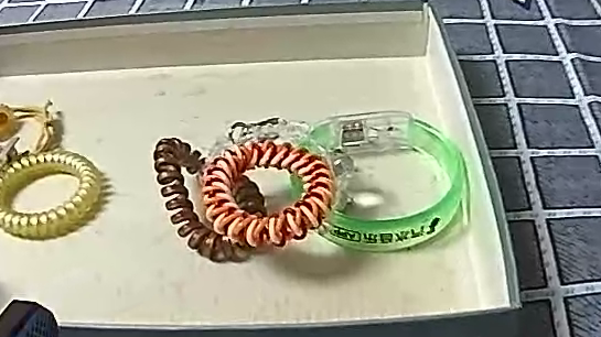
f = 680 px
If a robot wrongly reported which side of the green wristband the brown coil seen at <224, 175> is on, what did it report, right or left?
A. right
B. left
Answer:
A
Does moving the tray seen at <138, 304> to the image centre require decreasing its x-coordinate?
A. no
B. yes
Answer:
A
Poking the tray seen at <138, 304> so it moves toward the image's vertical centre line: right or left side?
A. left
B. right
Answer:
A
